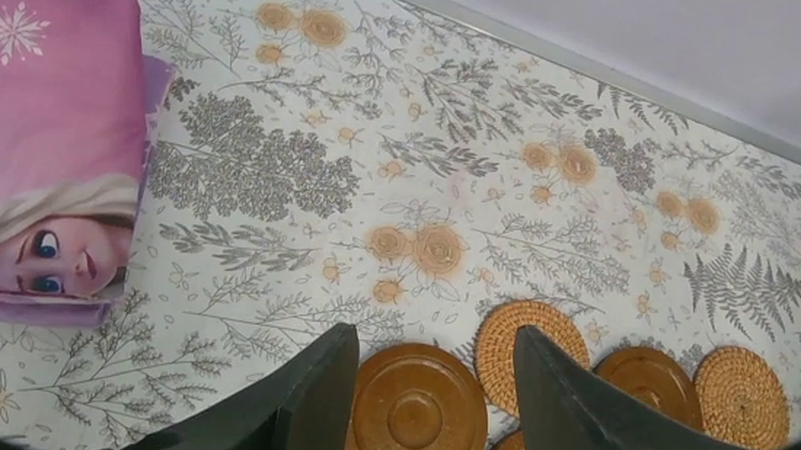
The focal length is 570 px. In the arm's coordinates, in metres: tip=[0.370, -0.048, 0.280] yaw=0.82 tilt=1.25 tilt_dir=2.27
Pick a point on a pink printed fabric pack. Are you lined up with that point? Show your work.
Pink printed fabric pack: pixel (70, 91)
Where the gripper would land, going straight down: (308, 423)
Error right in the image: about -0.174 m
Error up in the image: about 0.201 m
Image right, in the arm's axes = (cos(yaw), sin(yaw)) = (cos(0.82), sin(0.82)) = (0.682, 0.731)
Image up, in the arm's axes = (-sin(yaw), cos(yaw)) = (-0.731, 0.682)
Move = error right * image right + error up * image up = -0.174 * (0.682, 0.731) + 0.201 * (-0.731, 0.682) = (-0.266, 0.010) m
Target = tip + move = (0.370, -0.048) + (-0.266, 0.010) = (0.104, -0.038) m
Distance to move = sqrt((-0.266)^2 + 0.010^2) = 0.266 m
Lined up (within 0.02 m)? 0.266 >= 0.02, so no
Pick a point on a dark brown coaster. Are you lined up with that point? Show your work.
Dark brown coaster: pixel (417, 433)
Where the gripper would land, going straight down: (308, 423)
Error right in the image: about 0.076 m
Error up in the image: about -0.004 m
Image right, in the arm's axes = (cos(yaw), sin(yaw)) = (cos(0.82), sin(0.82)) = (0.682, 0.731)
Image up, in the arm's axes = (-sin(yaw), cos(yaw)) = (-0.731, 0.682)
Move = error right * image right + error up * image up = 0.076 * (0.682, 0.731) + (-0.004) * (-0.731, 0.682) = (0.055, 0.053) m
Target = tip + move = (0.370, -0.048) + (0.055, 0.053) = (0.425, 0.005) m
Distance to move = sqrt(0.055^2 + 0.053^2) = 0.076 m
Lined up (within 0.02 m)? 0.076 >= 0.02, so no
